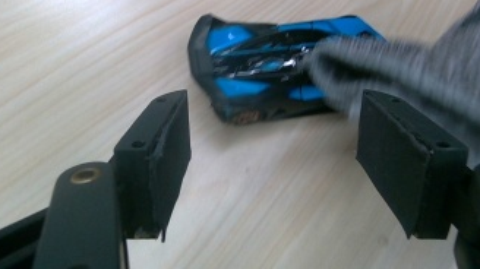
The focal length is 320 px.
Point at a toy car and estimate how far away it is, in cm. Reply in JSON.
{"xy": [265, 67], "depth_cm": 19.5}
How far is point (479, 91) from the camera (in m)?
0.125
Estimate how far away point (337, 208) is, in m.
0.185
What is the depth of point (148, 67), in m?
0.219
